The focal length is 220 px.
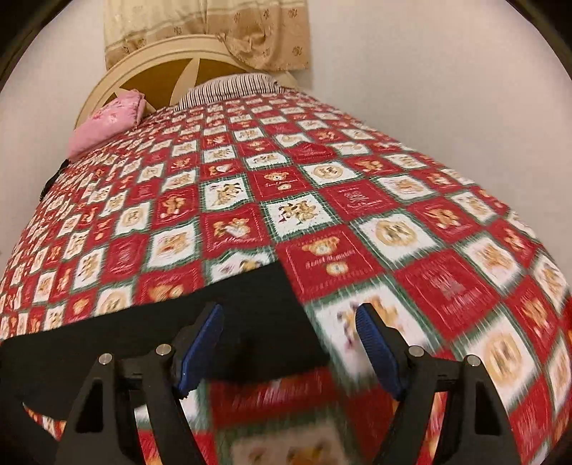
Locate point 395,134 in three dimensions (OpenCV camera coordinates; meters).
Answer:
(0.668, -0.696, 1.131)

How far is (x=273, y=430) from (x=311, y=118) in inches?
29.51

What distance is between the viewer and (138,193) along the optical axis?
0.393 meters

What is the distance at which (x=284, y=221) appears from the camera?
301mm

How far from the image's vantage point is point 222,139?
0.544m

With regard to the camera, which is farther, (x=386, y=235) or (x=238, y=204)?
(x=238, y=204)

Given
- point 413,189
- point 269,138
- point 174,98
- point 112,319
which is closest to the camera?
point 112,319

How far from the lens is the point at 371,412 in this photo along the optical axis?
0.109 meters

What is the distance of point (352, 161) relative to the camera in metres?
0.413

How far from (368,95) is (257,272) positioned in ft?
5.234

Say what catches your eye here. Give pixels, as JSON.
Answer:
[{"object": "arched cream headboard", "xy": [168, 60]}]

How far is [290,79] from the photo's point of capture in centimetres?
124.4

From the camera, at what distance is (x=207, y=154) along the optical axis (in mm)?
482

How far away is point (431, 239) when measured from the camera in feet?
0.763

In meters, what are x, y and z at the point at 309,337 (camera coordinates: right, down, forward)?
(0.016, 0.074, 0.166)

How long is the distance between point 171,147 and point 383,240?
0.625 metres

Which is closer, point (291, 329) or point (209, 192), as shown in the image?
point (291, 329)

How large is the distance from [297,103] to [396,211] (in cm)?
76.3
